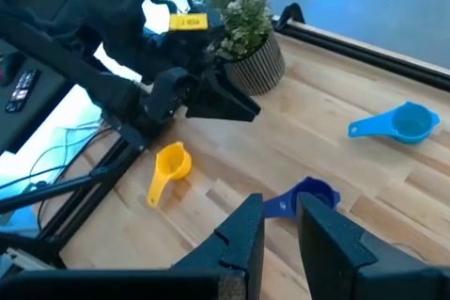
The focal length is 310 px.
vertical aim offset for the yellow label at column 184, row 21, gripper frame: Up: 7.4 centimeters
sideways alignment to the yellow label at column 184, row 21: Left: 8.7 centimeters
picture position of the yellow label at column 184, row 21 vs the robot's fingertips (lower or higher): Higher
